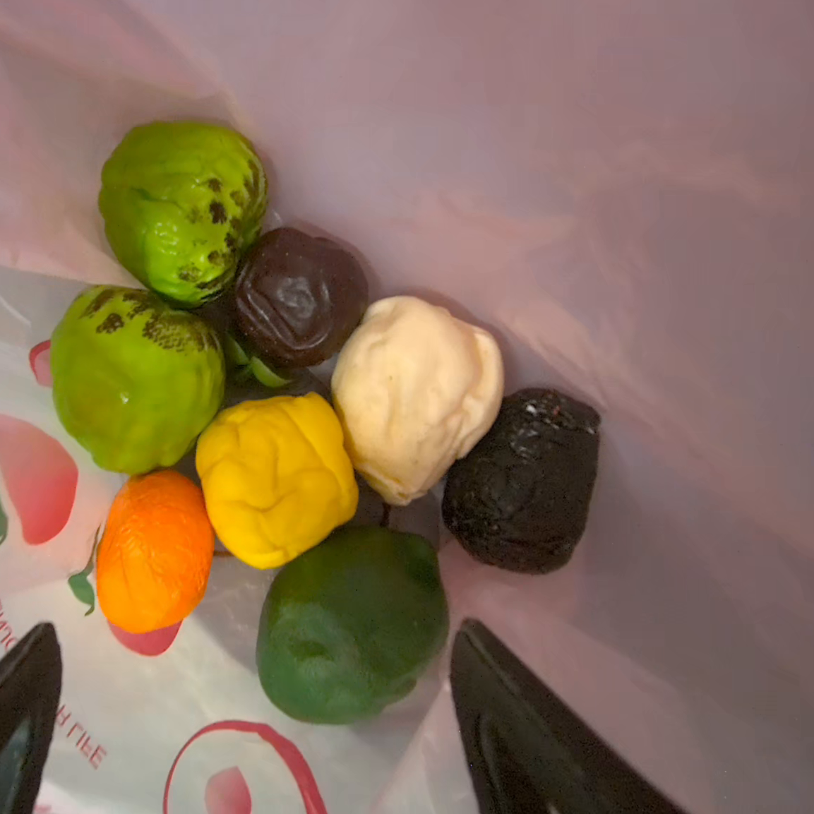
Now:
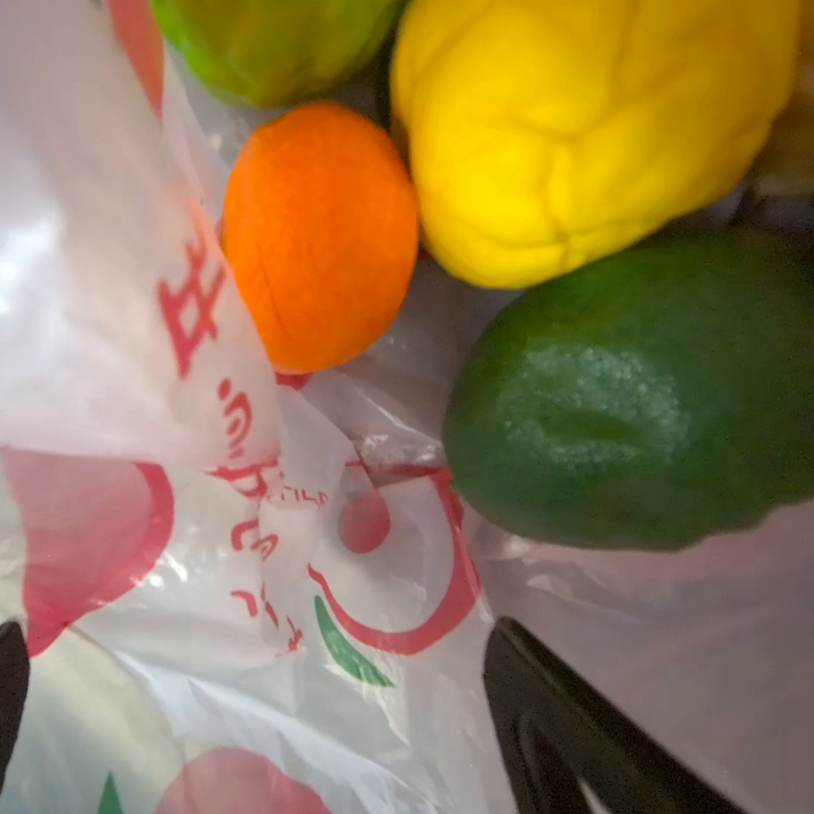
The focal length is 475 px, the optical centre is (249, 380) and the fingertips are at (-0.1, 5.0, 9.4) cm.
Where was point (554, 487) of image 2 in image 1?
[303, 688]
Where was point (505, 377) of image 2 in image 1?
[273, 622]
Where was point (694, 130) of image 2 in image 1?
[314, 504]
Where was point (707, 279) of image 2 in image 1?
[344, 564]
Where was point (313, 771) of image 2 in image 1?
out of view
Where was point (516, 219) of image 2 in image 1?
[253, 542]
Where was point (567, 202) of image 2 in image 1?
[272, 535]
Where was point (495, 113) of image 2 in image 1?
[232, 500]
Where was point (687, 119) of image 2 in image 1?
[309, 500]
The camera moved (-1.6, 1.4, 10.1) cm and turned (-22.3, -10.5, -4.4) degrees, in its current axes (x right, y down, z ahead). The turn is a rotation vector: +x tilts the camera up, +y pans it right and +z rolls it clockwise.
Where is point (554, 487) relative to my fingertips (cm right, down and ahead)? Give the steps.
In image 1: (303, 688)
Lens distortion: small
Corrected for the turn = (303, 688) rotated by (22.3, 10.5, 4.4) degrees = (365, 480)
Parallax in x = 365 - 554 = -189 px
Pixels from centre = 365 - 249 = 116 px
Depth = (focal length * move right - pixels from centre * move ahead) / parallax = (475 * (-1.6) - 116 * 10.1) / (-189) = (-760 - 1171.6) / (-189) = -1931.6 / (-189) = 10.2 cm
Right of the camera = (x - centre x) * depth / focal length = (554 - 249) * 10.2 / 475 = 6.5 cm
Down from the camera = (y - centre y) * depth / focal length = (487 - 380) * 10.2 / 475 = 2.3 cm
From the fingertips = (right, down, depth) - fingertips = (6.5, 2.3, 10.2) - (-0.1, 5.0, 9.4) = (6.6, -2.7, 0.8) cm
Between the fingers? no
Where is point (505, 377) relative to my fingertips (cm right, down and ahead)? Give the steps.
In image 1: (273, 622)
Lens distortion: small
Corrected for the turn = (273, 622) rotated by (22.3, 10.5, 4.4) degrees = (345, 426)
Parallax in x = 345 - 505 = -160 px
Pixels from centre = 345 - 249 = 96 px
Depth = (focal length * move right - pixels from centre * move ahead) / parallax = (475 * (-1.6) - 96 * 10.1) / (-160) = (-760 - 969.6) / (-160) = -1729.6 / (-160) = 10.8 cm
Right of the camera = (x - centre x) * depth / focal length = (505 - 249) * 10.8 / 475 = 5.8 cm
Down from the camera = (y - centre y) * depth / focal length = (377 - 380) * 10.8 / 475 = -0.1 cm
From the fingertips = (right, down, depth) - fingertips = (5.8, -0.1, 10.8) - (-0.1, 5.0, 9.4) = (5.9, -5.1, 1.4) cm
Between the fingers? no
